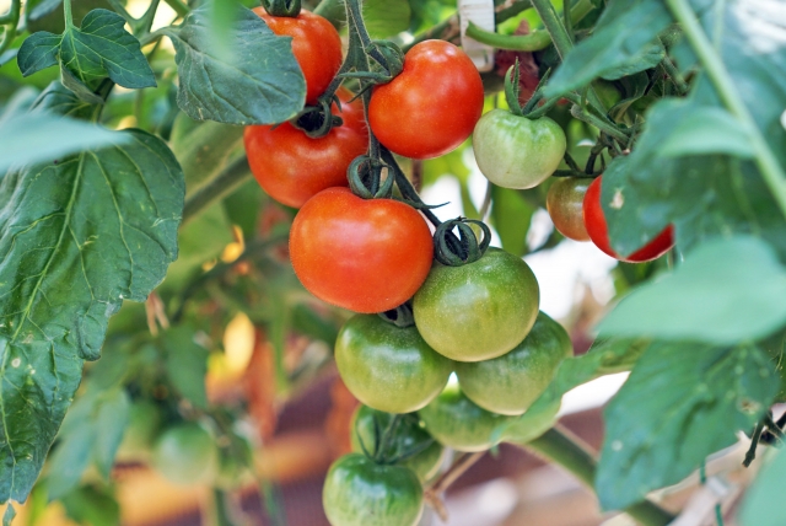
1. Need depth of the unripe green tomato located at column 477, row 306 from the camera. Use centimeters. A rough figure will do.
52 centimeters
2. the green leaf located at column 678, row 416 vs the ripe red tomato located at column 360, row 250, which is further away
The ripe red tomato
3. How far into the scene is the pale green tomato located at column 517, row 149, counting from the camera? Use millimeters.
494 millimeters
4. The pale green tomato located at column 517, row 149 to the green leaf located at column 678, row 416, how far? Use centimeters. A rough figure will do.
15 centimeters
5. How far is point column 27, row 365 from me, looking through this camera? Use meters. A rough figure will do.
0.52 meters
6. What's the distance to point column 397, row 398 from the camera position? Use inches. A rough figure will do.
22 inches
